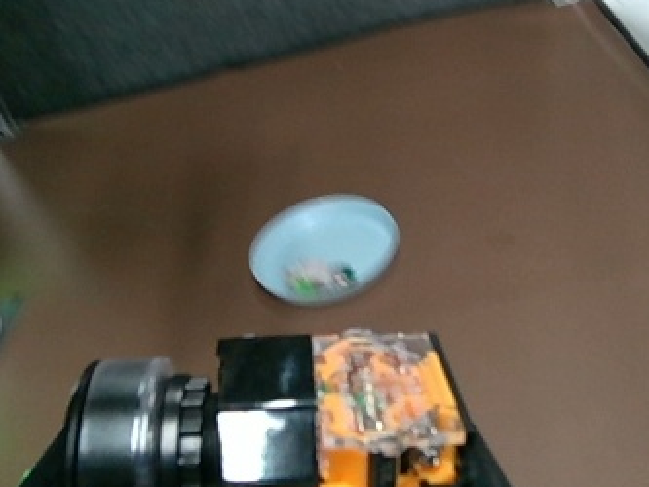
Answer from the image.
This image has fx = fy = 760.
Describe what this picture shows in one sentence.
A pale blue dish holding a few small white and green items sits on a brown surface, with black, orange and clear gripper parts in the foreground.
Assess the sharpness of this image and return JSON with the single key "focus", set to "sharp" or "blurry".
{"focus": "blurry"}
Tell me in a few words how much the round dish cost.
Can't tell from the photo.
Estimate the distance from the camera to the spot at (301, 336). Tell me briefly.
It's about 5.9 inches away.
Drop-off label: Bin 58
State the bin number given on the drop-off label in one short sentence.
The drop-off label says bin 58.
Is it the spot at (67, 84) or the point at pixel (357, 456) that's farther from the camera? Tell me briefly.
The spot at (67, 84) is more distant.
